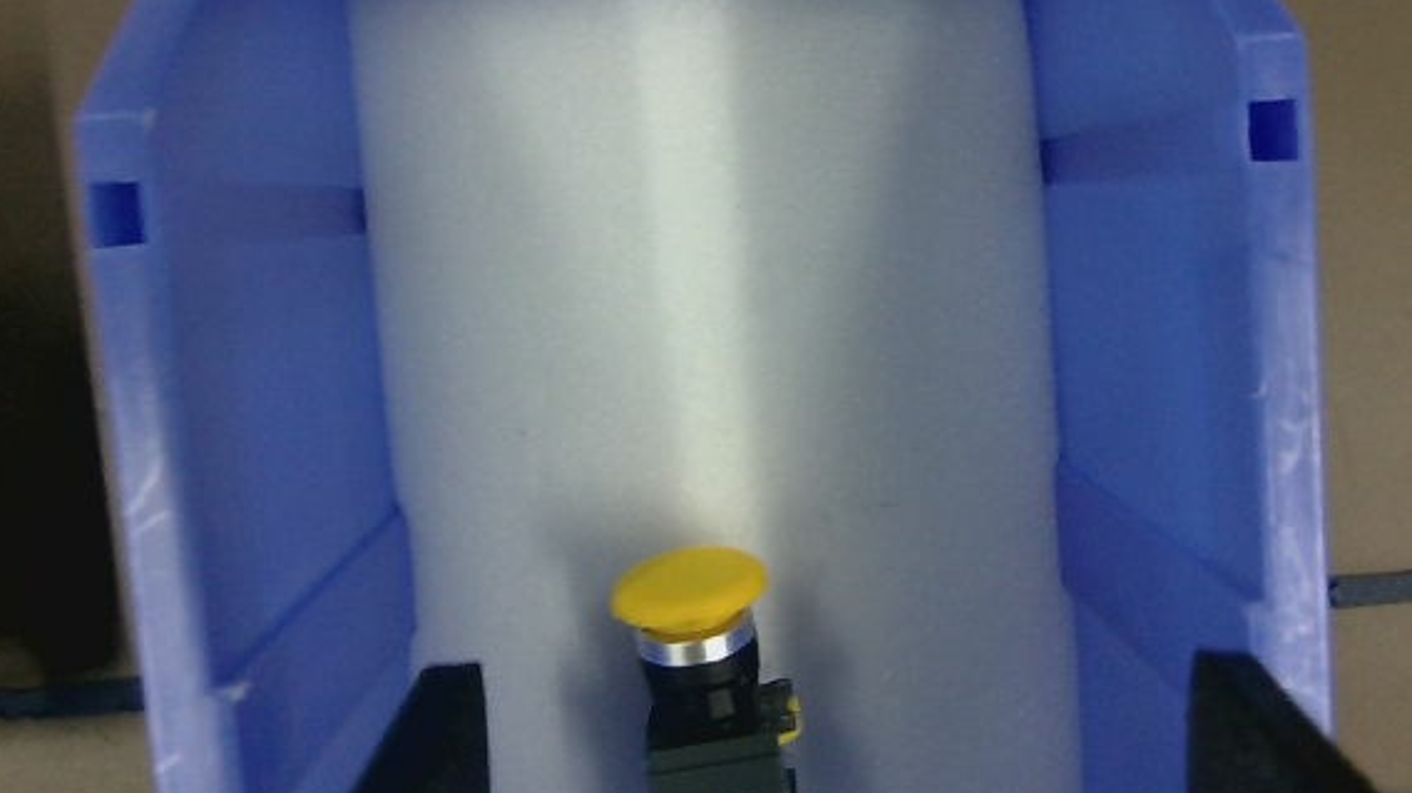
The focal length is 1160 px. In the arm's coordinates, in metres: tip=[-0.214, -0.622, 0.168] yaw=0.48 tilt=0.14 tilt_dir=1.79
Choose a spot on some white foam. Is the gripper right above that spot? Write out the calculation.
White foam: at (709, 242)
Going straight down, the gripper lands at: (775, 501)
Offset right in the image ≈ -0.016 m
Offset up in the image ≈ 0.068 m
Image right, in the arm's axes = (cos(yaw), sin(yaw)) = (cos(0.48), sin(0.48)) = (0.887, 0.462)
Image up, in the arm's axes = (-sin(yaw), cos(yaw)) = (-0.462, 0.887)
Move = offset right · image right + offset up · image up = -0.016 · (0.887, 0.462) + 0.068 · (-0.462, 0.887) = (-0.046, 0.053) m
Goal = tip + move = (-0.214, -0.622) + (-0.046, 0.053) = (-0.260, -0.569) m
Length of the move = √((-0.046)² + 0.053²) = 0.070 m
Lined up (within 0.02 m)? 0.070 ≥ 0.02, so no
